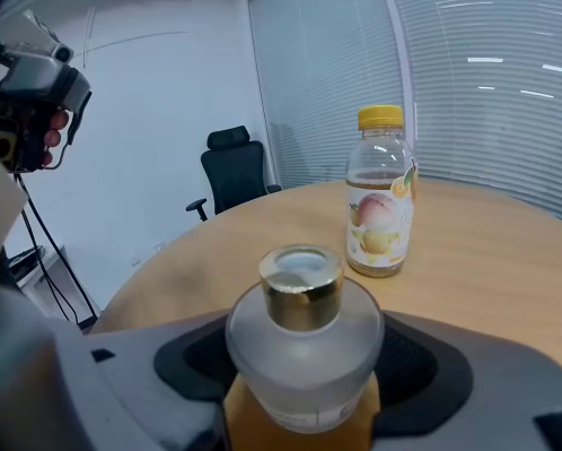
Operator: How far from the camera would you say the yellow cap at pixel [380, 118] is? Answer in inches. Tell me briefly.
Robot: It's 4.4 inches away.
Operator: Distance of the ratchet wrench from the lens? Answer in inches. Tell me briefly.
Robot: I don't see a ratchet wrench.
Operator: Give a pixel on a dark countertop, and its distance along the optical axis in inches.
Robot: The camera can't see the dark countertop from here.
